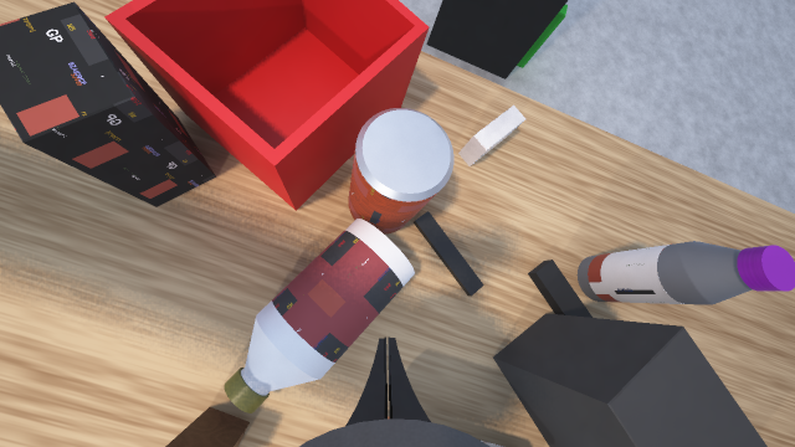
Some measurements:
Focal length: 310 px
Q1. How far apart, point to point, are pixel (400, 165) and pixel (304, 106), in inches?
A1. 7

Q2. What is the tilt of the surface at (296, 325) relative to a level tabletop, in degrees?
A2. 11

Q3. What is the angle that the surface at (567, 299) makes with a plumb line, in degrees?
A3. 90

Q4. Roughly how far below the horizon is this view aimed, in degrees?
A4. 73

